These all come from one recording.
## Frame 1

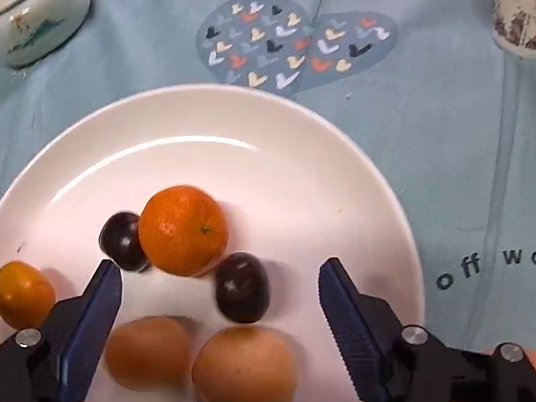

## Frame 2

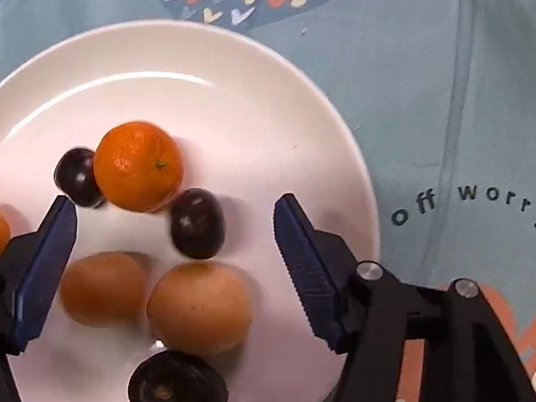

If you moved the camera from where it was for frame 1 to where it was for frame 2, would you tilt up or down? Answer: down
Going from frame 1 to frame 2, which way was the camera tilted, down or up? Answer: down
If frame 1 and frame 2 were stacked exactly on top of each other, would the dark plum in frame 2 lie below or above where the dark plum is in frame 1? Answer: above
